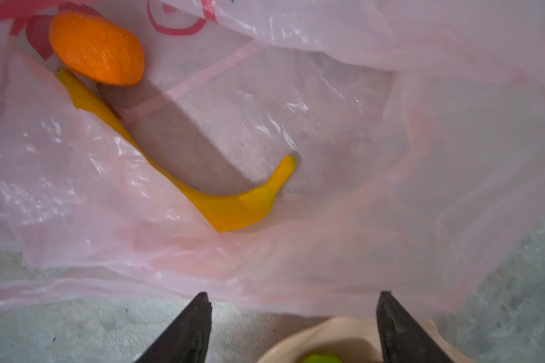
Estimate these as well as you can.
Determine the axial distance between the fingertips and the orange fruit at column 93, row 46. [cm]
12.1 centimeters in the pointing direction.
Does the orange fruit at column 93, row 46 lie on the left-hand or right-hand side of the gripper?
Looks like left.
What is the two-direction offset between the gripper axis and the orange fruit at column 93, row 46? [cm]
You'd move 13.6 centimeters left and 9.0 centimeters up.
